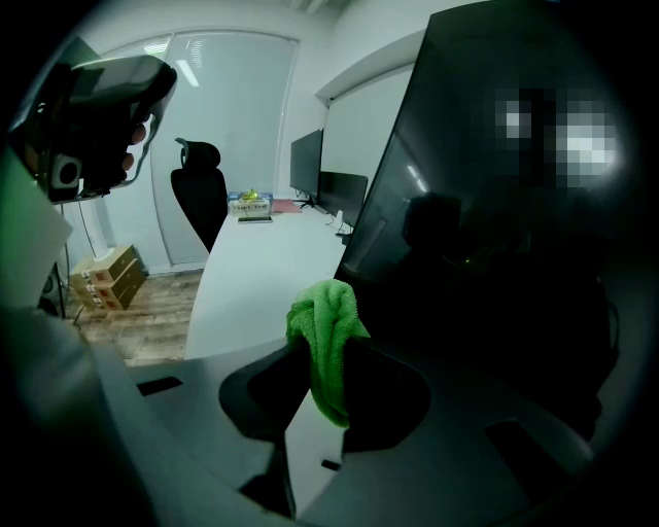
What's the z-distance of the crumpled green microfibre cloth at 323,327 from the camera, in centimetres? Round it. About 9 cm from the camera.
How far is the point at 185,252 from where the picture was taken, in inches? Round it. It's 51 in away.
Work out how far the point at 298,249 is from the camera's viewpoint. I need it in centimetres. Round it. That's 50 cm.
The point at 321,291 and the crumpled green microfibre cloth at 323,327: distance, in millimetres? About 23 mm apart.
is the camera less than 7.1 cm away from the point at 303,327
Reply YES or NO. NO
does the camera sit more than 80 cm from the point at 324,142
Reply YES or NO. YES
